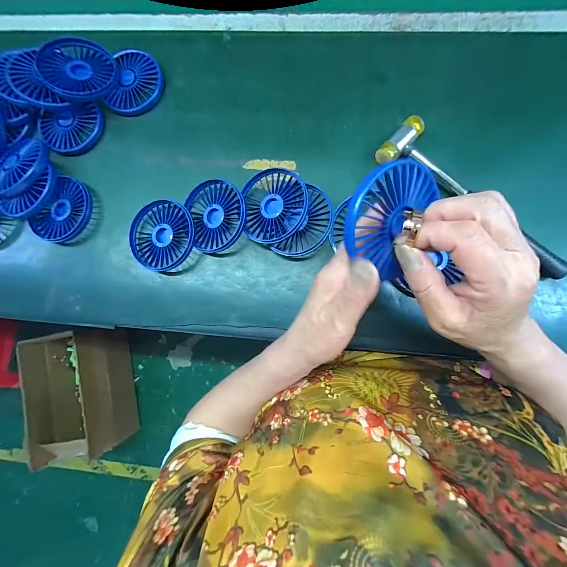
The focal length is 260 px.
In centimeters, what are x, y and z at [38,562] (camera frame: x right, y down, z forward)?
(-93.9, 106.9, 101.1)

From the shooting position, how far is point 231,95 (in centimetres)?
35.7

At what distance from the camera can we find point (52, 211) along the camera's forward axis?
0.35 metres

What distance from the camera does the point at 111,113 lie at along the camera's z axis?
36.8 cm

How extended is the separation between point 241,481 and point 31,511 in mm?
1355

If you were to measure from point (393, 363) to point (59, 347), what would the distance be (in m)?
1.18

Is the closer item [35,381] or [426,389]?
[426,389]

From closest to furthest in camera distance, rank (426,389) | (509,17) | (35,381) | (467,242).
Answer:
1. (467,242)
2. (426,389)
3. (509,17)
4. (35,381)

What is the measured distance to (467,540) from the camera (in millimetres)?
135

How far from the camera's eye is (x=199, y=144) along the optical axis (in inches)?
13.85

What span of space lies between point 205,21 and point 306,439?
1.723 feet

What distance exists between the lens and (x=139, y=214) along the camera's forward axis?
0.34 m

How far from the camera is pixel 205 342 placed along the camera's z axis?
3.451 feet

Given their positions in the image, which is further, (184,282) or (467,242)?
(184,282)

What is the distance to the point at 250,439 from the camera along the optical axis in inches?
8.41

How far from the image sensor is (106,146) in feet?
1.19

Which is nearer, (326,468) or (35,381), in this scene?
(326,468)

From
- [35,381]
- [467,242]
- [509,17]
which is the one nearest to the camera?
[467,242]

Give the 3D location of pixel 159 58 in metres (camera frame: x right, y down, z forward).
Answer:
(-0.168, -0.306, 0.360)

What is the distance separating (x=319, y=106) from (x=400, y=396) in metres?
0.35

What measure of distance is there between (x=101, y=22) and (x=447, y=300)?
0.56 metres

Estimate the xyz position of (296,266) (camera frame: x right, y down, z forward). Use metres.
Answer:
(0.016, -0.021, 0.324)

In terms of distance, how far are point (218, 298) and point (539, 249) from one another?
36.6 cm
